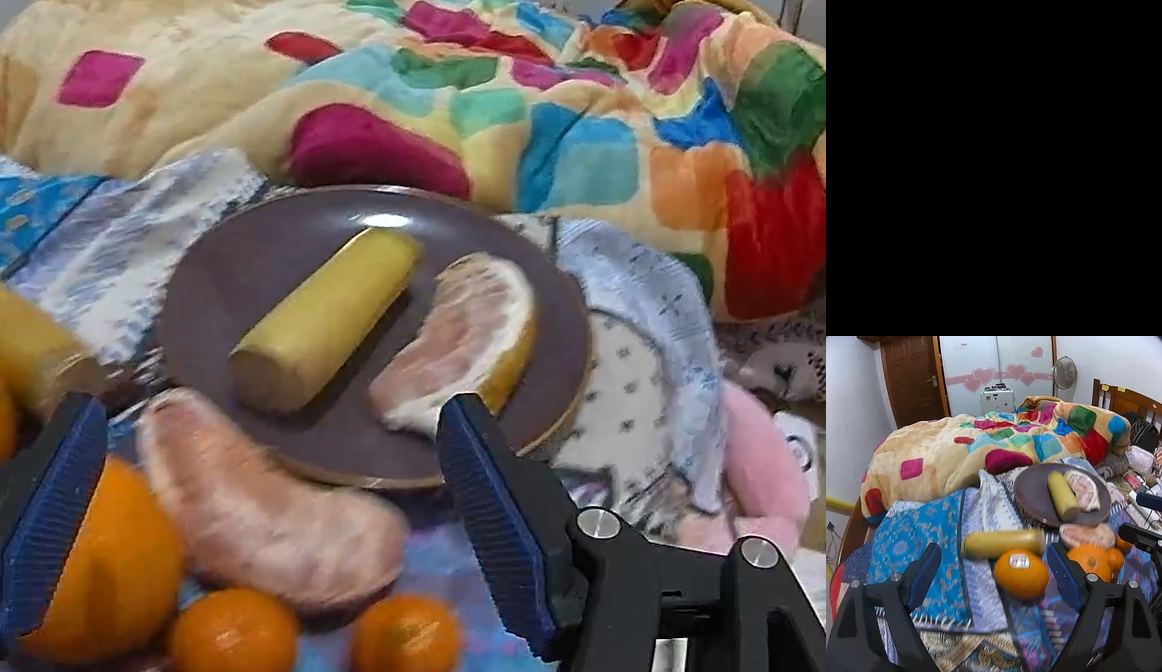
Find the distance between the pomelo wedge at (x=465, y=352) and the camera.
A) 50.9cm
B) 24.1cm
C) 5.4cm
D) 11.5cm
B
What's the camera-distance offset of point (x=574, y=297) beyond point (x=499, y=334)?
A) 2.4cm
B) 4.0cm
B
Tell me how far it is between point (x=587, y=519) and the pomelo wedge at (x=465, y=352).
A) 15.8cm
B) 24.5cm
A
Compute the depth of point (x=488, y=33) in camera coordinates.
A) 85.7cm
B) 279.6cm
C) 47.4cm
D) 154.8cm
A
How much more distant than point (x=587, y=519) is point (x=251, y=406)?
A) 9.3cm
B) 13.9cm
B
